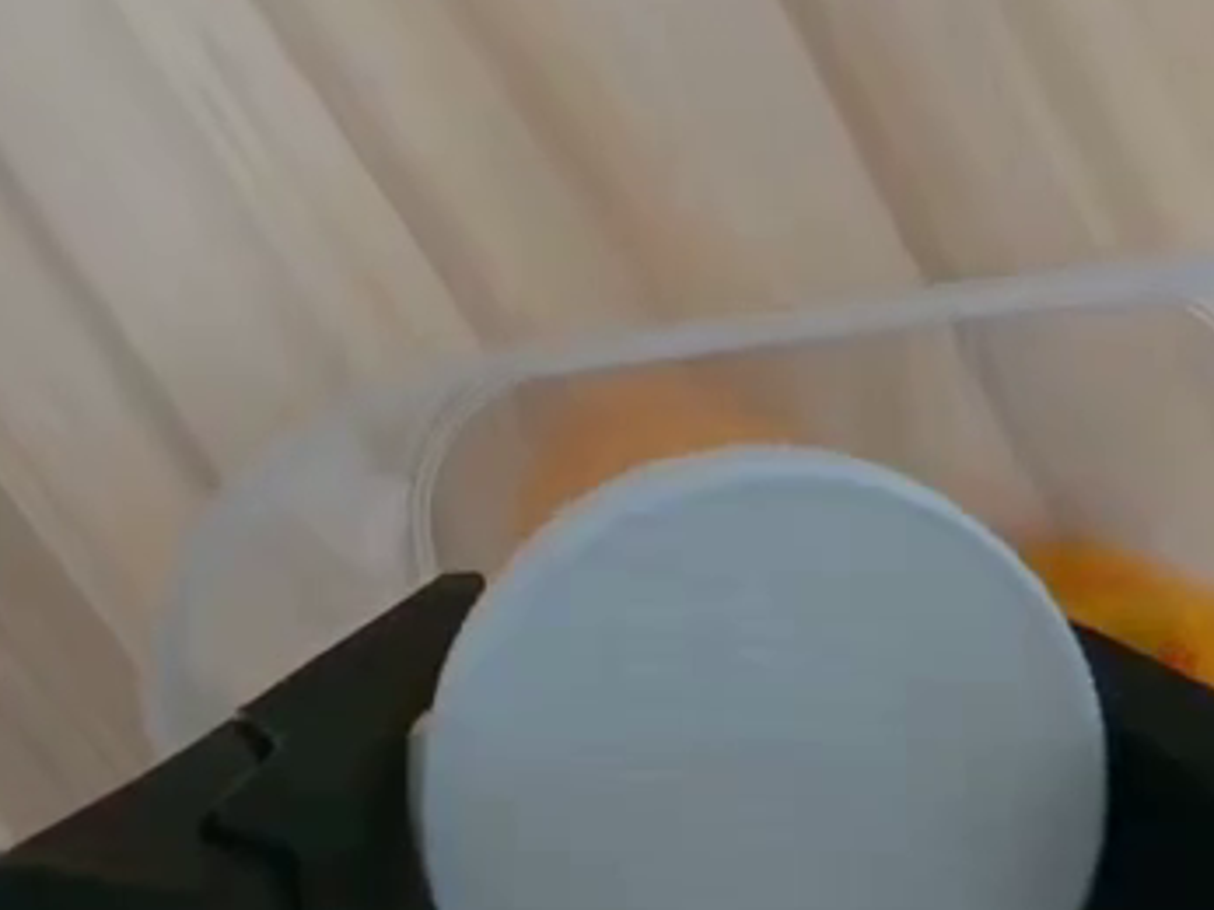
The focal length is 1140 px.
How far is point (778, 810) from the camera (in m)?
0.075
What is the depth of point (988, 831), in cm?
7.5
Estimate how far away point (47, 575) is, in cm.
14.9
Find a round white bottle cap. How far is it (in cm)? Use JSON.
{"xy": [757, 740], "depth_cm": 7.4}
